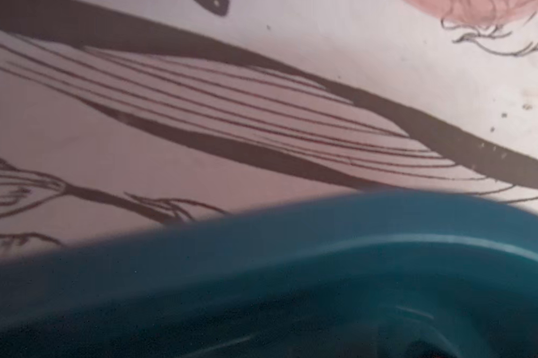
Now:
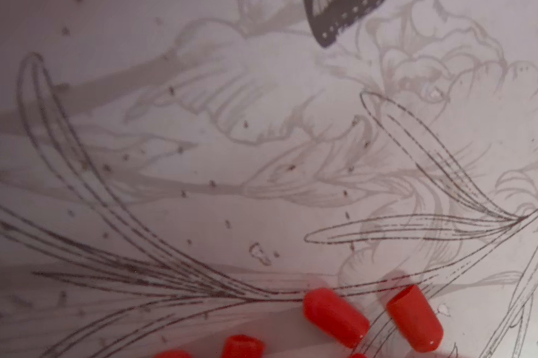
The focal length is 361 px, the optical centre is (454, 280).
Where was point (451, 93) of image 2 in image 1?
out of view
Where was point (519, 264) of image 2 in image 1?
out of view
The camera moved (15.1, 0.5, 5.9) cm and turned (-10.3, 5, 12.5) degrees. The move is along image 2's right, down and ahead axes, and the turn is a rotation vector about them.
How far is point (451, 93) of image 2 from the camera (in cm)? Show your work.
In image 1: out of view, so can't triangulate
Depth ≈ 10.8 cm
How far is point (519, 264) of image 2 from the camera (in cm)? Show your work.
In image 1: out of view, so can't triangulate
Depth ≈ 12.3 cm
